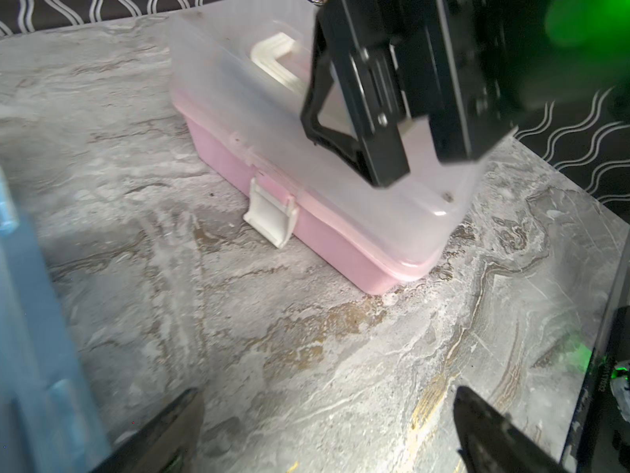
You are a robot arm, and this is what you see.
[request] What is the direct line distance between the spot at pixel 516,254 and the spot at pixel 576,306? (in centimetres) Return JSON.
[reply] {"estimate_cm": 7.9}
[request] Which is farther from the spot the photo was taken from, the spot at pixel 597,287 or the spot at pixel 89,419? Return JSON.
[reply] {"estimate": "spot at pixel 597,287"}
[request] What's the as-the-crow-flies distance from the spot at pixel 89,419 to the spot at pixel 597,287? (in centimetres) Return JSON.
[reply] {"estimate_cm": 50.1}
[request] Give me the depth of the spot at pixel 395,420. (in centimetres) Return JSON.
[reply] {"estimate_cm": 20.8}
[request] What's the depth to the spot at pixel 92,167? (in centimetres) Return JSON.
[reply] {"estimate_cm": 25.2}
